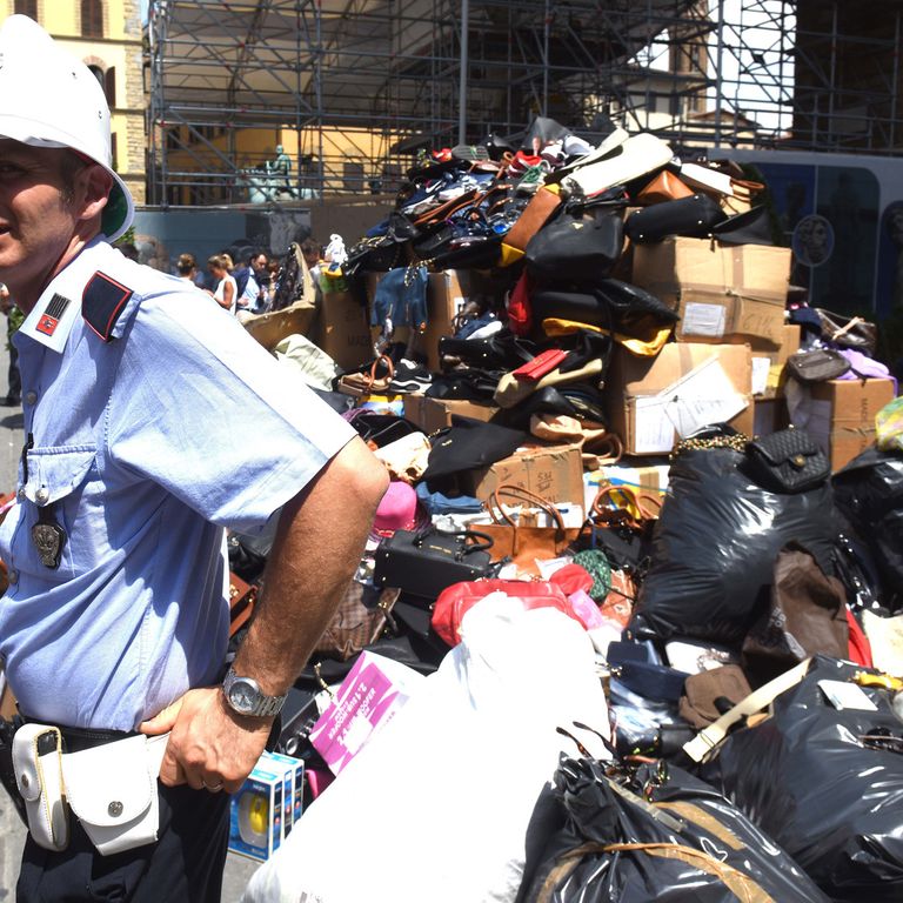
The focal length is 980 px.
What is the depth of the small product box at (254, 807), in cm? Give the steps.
Endpoints: (263, 755), (263, 861)
True span ≈ 30.4 cm
Apparent span = 861 - 755 = 106 px
Distance = focal length · true span / apparent span = 980 · 30.4 / 106 = 281.1 cm
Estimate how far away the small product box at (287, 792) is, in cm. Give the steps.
Endpoints: (273, 751), (284, 838)
True span ≈ 25.5 cm
Apparent span = √((284 - 273)² + (838 - 751)²) = 88 px
Distance = focal length · true span / apparent span = 980 · 25.5 / 88 = 284.0 cm
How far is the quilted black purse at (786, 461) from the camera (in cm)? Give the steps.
Endpoints: (743, 464), (830, 464)
True span ≈ 33.0 cm
Apparent span = 830 - 743 = 87 px
Distance = focal length · true span / apparent span = 980 · 33.0 / 87 = 371.7 cm
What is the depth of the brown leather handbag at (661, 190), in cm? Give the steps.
Endpoints: (636, 204), (694, 192)
True span ≈ 33.4 cm
Apparent span = √((694 - 636)² + (204 - 192)²) = 59 px
Distance = focal length · true span / apparent span = 980 · 33.4 / 59 = 554.8 cm
